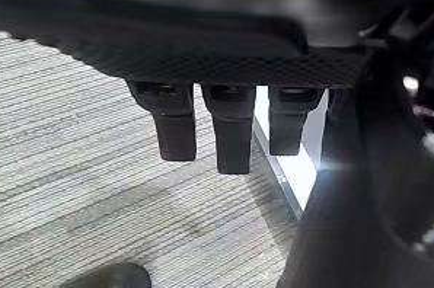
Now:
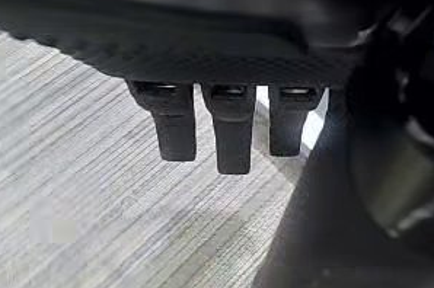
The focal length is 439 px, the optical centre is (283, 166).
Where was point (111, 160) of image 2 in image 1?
[67, 76]
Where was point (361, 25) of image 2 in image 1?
on the gripper
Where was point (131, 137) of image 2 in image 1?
hidden
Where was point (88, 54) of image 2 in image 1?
on the gripper
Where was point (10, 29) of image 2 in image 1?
on the gripper
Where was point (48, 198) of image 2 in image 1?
out of view
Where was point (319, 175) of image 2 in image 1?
on the gripper
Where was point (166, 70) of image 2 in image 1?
on the gripper
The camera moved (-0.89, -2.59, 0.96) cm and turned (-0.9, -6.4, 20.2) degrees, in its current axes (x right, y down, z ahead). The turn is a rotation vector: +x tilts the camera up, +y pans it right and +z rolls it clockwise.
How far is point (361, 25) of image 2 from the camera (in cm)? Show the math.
In image 1: it moves with the camera, so can't triangulate
Depth by eye ≈ 6.4 cm
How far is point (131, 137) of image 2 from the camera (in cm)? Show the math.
In image 1: hidden, so can't triangulate
Depth by eye ≈ 62.1 cm
